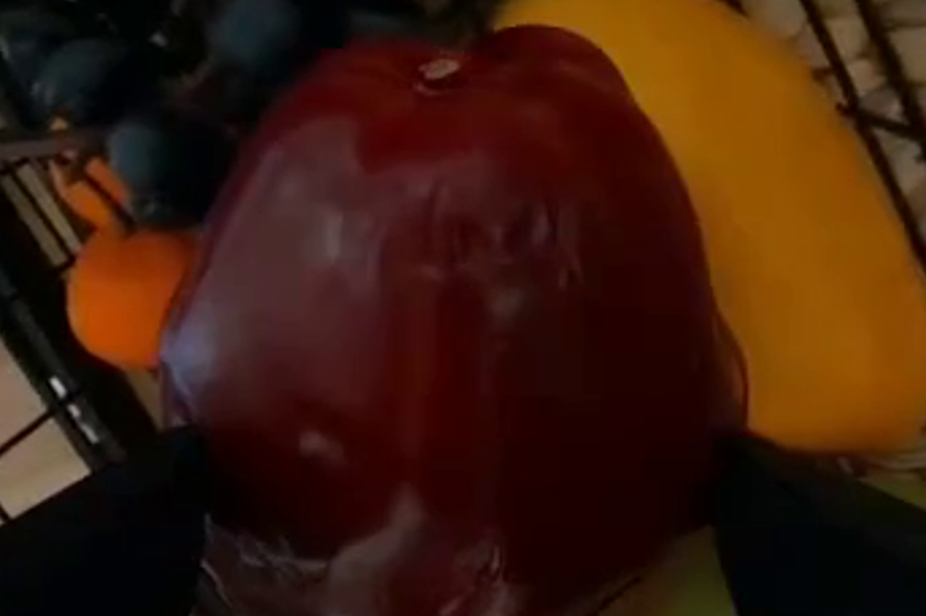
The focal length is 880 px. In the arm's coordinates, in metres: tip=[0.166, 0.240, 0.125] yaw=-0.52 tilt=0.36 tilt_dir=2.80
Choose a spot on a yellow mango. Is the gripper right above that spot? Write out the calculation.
Yellow mango: pixel (792, 185)
Spot straight below the gripper: (472, 478)
Offset right in the picture ≈ 0.036 m
Offset up in the picture ≈ 0.024 m
Picture right, in the arm's axes = (cos(yaw), sin(yaw)) = (cos(-0.52), sin(-0.52)) = (0.868, -0.497)
Picture up, in the arm's axes = (-sin(yaw), cos(yaw)) = (0.497, 0.868)
Move = offset right × picture right + offset up × picture up = 0.036 × (0.868, -0.497) + 0.024 × (0.497, 0.868) = (0.043, 0.003) m
New position = tip + move = (0.166, 0.240) + (0.043, 0.003) = (0.209, 0.243) m
Length of the move = √(0.043² + 0.003²) = 0.043 m
Lined up (within 0.02 m)? 0.043 ≥ 0.02, so no
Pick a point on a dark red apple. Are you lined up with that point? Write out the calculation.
Dark red apple: pixel (441, 347)
Spot straight below the gripper: (472, 478)
Offset right in the picture ≈ -0.001 m
Offset up in the picture ≈ 0.025 m
Picture right, in the arm's axes = (cos(yaw), sin(yaw)) = (cos(-0.52), sin(-0.52)) = (0.868, -0.497)
Picture up, in the arm's axes = (-sin(yaw), cos(yaw)) = (0.497, 0.868)
Move = offset right × picture right + offset up × picture up = -0.001 × (0.868, -0.497) + 0.025 × (0.497, 0.868) = (0.012, 0.022) m
New position = tip + move = (0.166, 0.240) + (0.012, 0.022) = (0.178, 0.262) m
Length of the move = √(0.012² + 0.022²) = 0.025 m
Lined up (within 0.02 m)? 0.025 ≥ 0.02, so no
